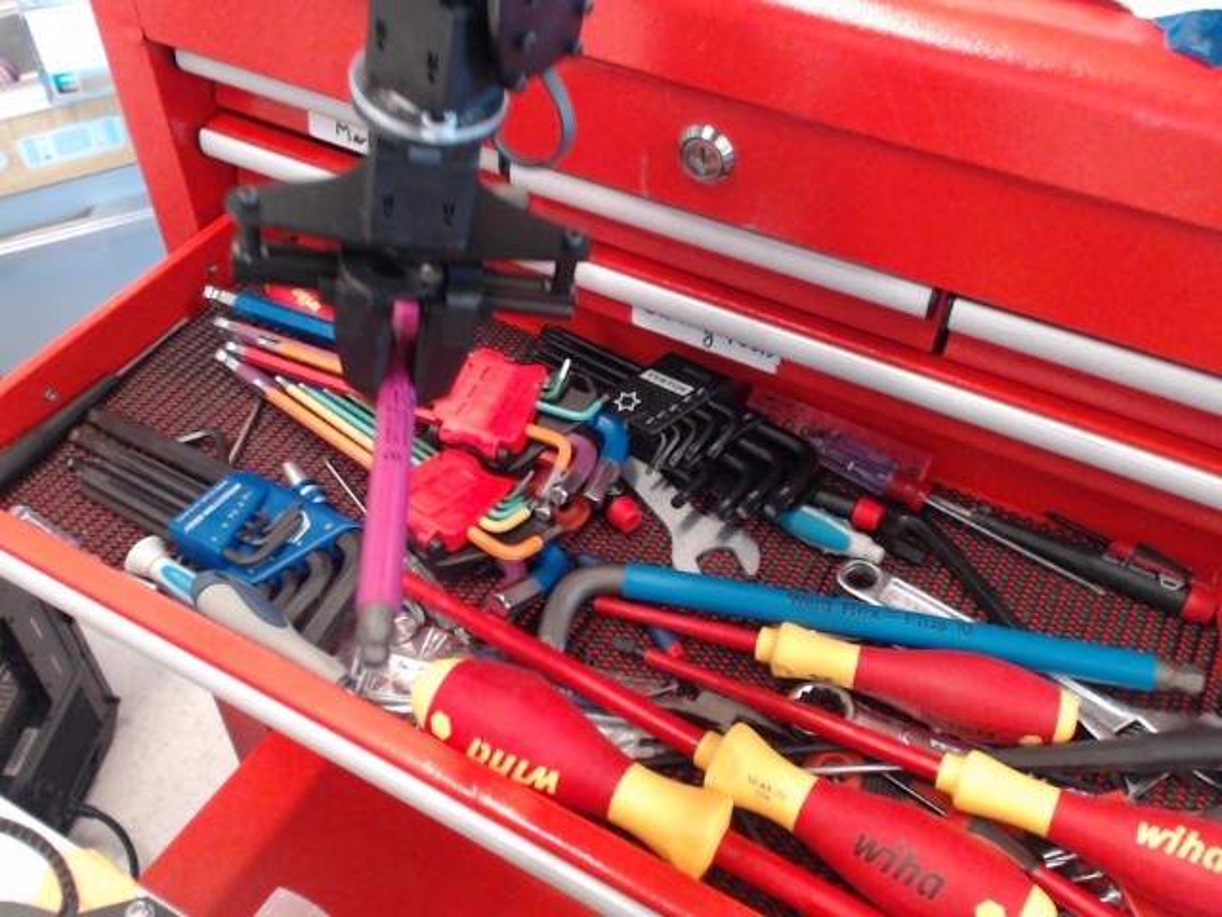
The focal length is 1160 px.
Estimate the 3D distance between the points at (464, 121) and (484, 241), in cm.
4.7
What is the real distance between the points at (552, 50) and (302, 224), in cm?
8.4
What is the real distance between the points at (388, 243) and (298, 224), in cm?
2.4
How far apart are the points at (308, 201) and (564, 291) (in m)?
0.078
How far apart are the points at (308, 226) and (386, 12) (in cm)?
6.7
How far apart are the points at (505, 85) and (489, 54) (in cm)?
0.8
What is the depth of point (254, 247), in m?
0.329
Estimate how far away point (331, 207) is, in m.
0.323
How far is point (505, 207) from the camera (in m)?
0.340
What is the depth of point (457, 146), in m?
0.287
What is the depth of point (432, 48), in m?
0.272
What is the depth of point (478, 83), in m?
0.283
